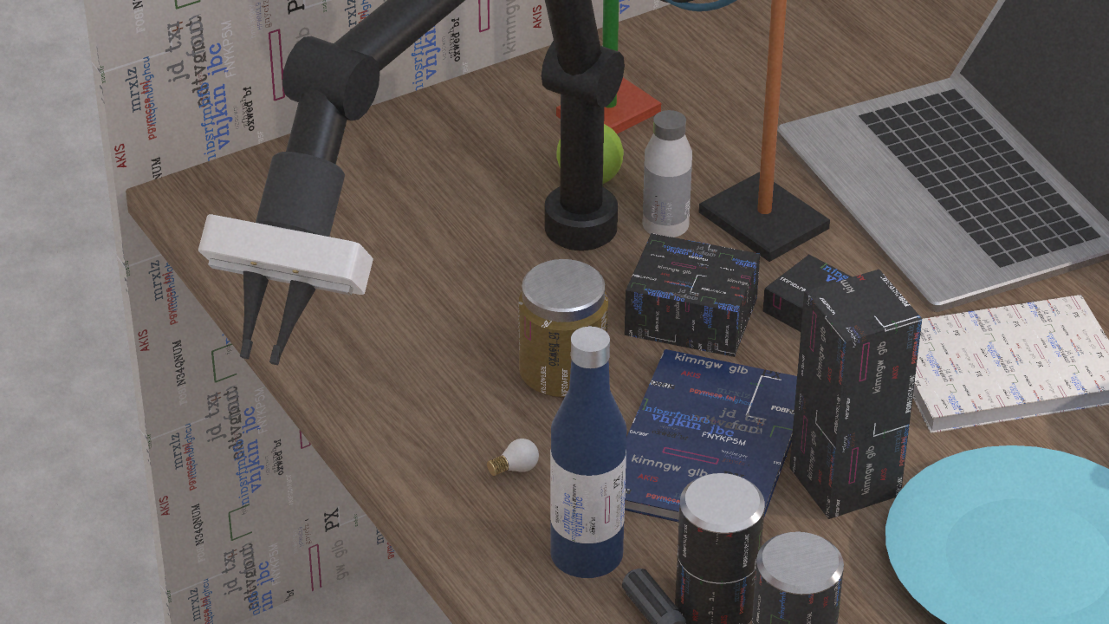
Query: To pick up the bottle @ (587, 464), how wide is it across? (in meters) Digits only.
Result: 0.06
Query: Straight-line distance, the book @ (706, 430) to the bulb @ (515, 458)? (in meters) Digits only.
Result: 0.17
